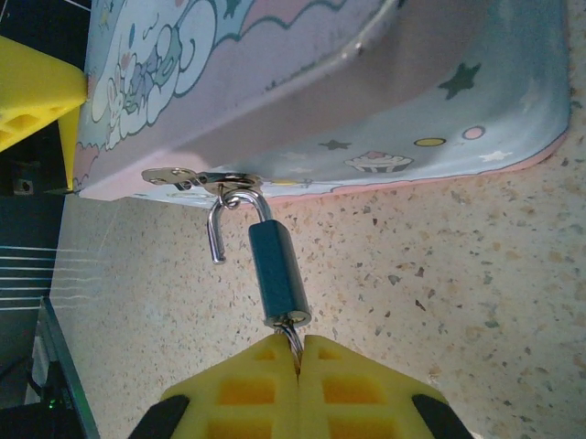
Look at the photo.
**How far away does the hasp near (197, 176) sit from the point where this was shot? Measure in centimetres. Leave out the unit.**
10.2

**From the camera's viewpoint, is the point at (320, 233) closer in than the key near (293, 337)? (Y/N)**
N

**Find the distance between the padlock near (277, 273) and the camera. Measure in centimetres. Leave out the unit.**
9.3

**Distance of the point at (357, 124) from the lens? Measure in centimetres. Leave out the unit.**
6.4

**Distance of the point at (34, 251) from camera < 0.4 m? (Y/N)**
N

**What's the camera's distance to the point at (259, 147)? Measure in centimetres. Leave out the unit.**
7.4

